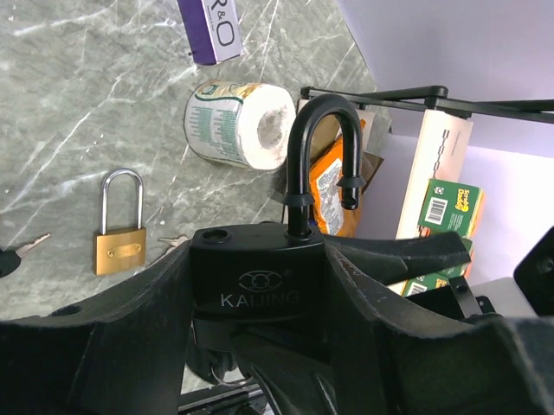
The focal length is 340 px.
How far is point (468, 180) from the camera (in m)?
0.837
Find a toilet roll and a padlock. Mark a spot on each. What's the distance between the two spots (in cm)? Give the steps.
Toilet roll: at (237, 123), depth ≈ 35.5 cm
Padlock: at (119, 248), depth ≈ 36.6 cm
Offset across the image ≈ 18.5 cm
Depth offset = 36.6 − 35.5 = 1.1 cm
Straight-line distance = √(offset across the image² + depth offset²) = √(18.5² + 1.1²) = 18.5 cm
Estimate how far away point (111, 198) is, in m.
0.360
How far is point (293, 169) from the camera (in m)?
0.125
